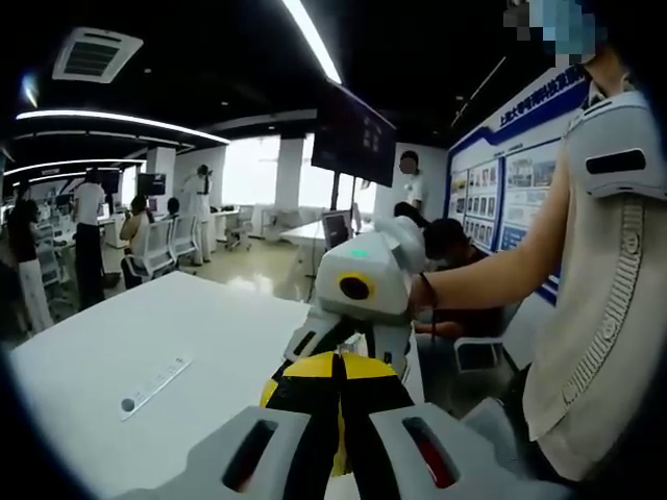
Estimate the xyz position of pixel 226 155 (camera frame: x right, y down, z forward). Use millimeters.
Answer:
(-2934, -2497, 4904)

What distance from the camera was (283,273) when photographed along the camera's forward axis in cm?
323.0

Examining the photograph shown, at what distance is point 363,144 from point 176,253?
2.581m

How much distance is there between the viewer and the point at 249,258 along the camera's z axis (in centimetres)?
376.2

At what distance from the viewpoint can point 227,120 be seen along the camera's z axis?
3796mm

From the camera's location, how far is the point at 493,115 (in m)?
1.866

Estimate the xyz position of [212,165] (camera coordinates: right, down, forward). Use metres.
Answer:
(-3.434, -2.328, 4.991)

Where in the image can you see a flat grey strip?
(152,388)

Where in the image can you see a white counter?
(125, 344)

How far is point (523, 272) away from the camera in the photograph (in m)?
0.219

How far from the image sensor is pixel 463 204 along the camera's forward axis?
3.153m

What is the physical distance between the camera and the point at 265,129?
14.786 feet

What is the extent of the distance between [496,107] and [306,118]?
3.216m

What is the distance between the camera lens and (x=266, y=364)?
0.485 metres

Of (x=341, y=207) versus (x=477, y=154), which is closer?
(x=477, y=154)

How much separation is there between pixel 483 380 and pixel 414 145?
180.28 inches

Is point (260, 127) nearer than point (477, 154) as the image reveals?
No

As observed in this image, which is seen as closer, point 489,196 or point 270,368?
point 270,368

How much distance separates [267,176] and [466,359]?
516.3 centimetres
